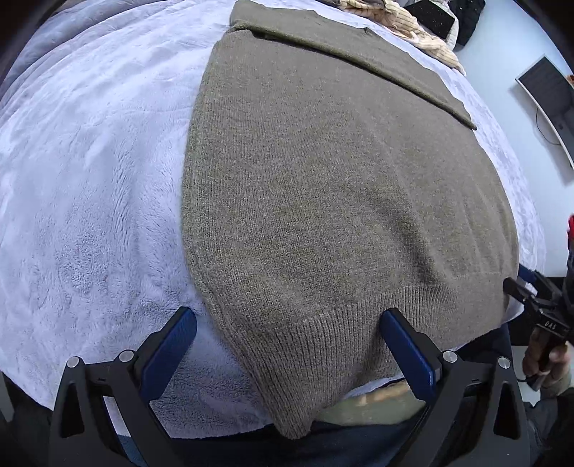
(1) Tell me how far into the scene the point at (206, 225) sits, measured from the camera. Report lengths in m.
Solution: ~0.109 m
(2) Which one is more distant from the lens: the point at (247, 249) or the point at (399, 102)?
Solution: the point at (399, 102)
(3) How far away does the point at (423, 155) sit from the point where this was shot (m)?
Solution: ~0.167 m
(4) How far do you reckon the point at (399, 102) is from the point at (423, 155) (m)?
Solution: ~0.078 m
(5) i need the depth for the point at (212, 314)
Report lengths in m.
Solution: ~0.098 m
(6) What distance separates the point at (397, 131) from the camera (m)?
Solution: ~0.167 m
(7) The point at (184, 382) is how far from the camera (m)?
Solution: ~0.088 m
